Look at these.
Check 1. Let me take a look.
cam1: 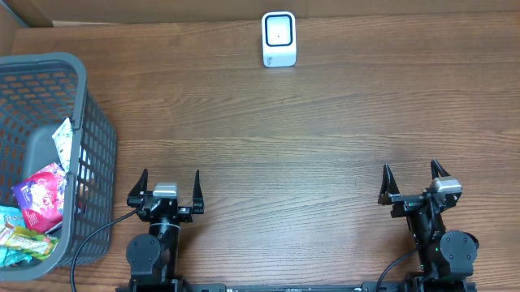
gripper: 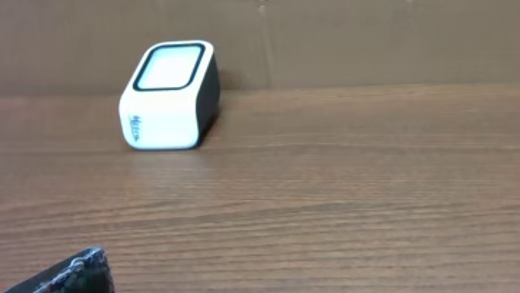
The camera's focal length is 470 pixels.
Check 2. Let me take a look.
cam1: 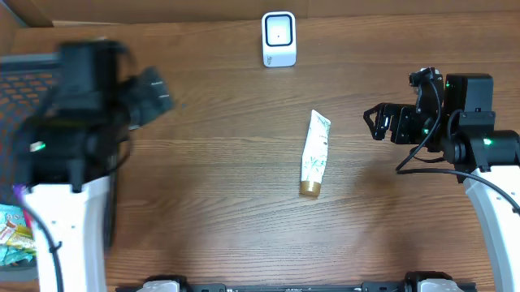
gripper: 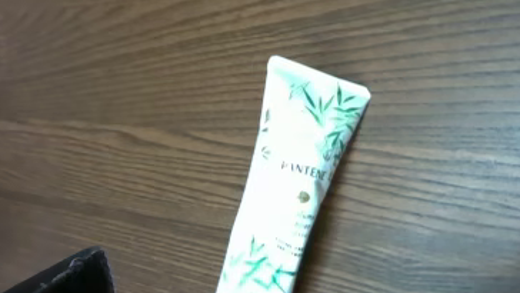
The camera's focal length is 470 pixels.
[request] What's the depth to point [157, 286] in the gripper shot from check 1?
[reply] 14.5 inches.
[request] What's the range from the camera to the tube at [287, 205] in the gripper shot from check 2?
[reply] 11.5 inches.
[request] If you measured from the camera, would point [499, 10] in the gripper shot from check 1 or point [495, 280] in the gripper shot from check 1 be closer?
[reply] Point [495, 280] in the gripper shot from check 1.
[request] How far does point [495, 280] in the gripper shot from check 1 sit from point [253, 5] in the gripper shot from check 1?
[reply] 17.8 inches.
